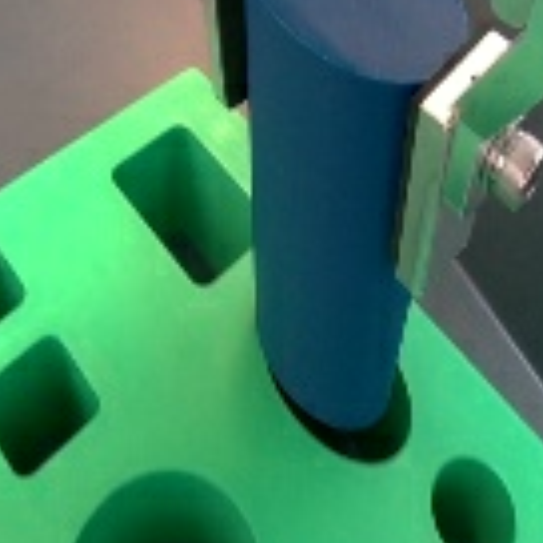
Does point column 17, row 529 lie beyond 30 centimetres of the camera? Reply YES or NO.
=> NO
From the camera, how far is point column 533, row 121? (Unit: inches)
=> around 10.0 inches
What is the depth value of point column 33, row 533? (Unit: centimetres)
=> around 16.6 centimetres
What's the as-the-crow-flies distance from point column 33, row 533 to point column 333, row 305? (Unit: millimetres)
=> around 91 millimetres
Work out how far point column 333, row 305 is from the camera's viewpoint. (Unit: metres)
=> around 0.157 metres
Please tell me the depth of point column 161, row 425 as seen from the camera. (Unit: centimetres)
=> around 18.5 centimetres
